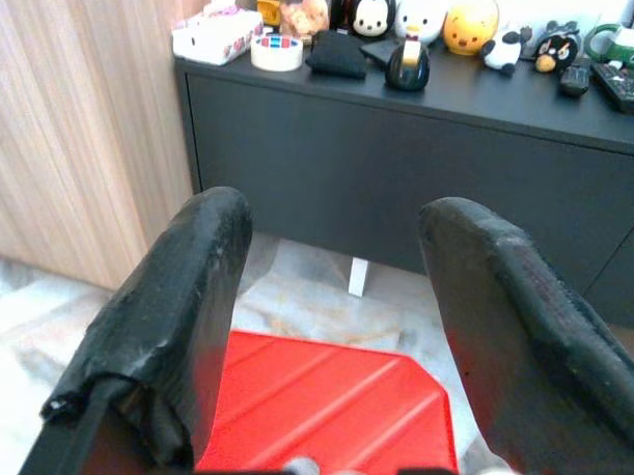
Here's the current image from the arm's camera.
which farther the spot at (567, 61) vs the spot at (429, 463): spot at (567, 61)
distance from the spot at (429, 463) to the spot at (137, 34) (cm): 68.0
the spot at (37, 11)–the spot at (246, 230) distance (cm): 62.6
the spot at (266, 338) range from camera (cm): 44.8
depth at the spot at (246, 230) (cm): 9.5
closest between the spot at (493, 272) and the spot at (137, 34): spot at (493, 272)
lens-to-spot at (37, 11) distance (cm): 53.2
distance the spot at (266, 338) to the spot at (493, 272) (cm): 40.3
